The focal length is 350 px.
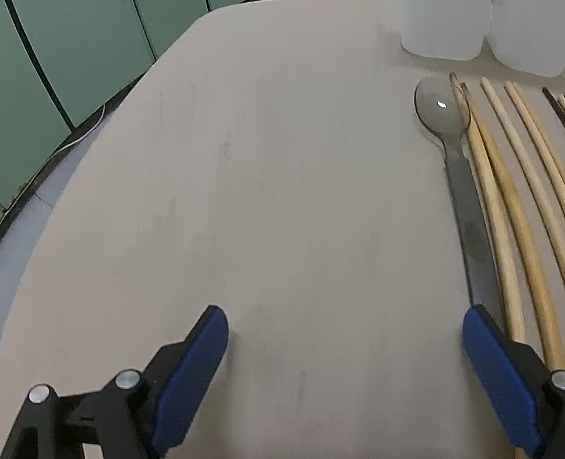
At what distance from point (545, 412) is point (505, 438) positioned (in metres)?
0.045

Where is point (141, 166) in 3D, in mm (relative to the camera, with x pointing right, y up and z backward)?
(-91, 38, -204)

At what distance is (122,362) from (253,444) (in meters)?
0.068

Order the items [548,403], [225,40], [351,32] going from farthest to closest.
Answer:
[225,40] → [351,32] → [548,403]

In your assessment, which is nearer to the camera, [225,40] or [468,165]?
[468,165]

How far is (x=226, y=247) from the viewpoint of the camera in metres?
0.155

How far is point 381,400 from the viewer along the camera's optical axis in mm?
105

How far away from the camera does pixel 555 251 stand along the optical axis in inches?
4.58

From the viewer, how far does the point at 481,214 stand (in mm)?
133

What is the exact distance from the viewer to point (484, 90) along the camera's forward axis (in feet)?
0.618

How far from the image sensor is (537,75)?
0.633 feet

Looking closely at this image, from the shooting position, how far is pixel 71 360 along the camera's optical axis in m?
0.137

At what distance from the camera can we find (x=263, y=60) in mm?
254

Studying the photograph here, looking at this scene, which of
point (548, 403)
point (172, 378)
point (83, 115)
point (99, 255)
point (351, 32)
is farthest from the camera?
point (83, 115)

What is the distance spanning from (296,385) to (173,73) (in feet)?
0.884

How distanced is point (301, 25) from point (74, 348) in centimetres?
31.2

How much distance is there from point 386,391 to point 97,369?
124mm

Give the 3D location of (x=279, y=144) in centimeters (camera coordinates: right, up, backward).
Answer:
(-0.2, 4.7, -18.8)

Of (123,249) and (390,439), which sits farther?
(123,249)

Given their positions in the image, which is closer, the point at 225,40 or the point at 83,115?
the point at 225,40

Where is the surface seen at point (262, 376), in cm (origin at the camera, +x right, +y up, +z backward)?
(-0.9, -5.4, -11.9)

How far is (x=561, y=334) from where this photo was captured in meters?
0.097

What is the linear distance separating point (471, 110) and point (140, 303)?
0.209 metres
